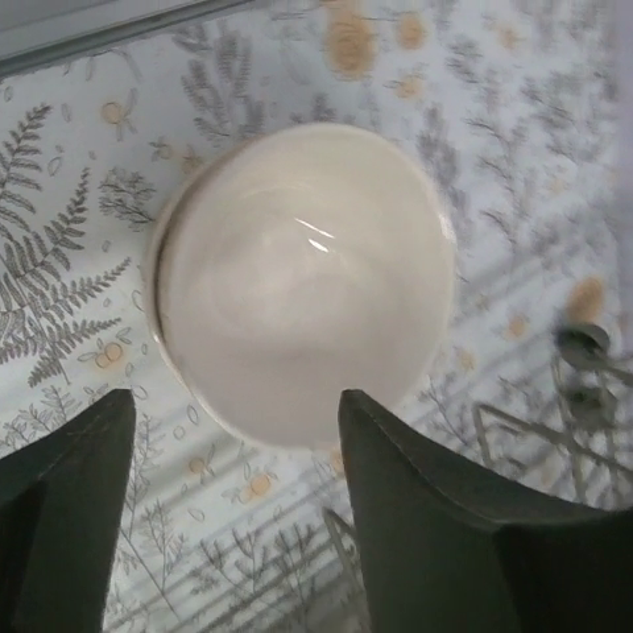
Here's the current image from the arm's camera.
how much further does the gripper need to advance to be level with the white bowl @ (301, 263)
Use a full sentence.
Measured along the approach axis, the fingertips are short of the white bowl by 0.106m.
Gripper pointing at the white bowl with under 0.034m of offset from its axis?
no
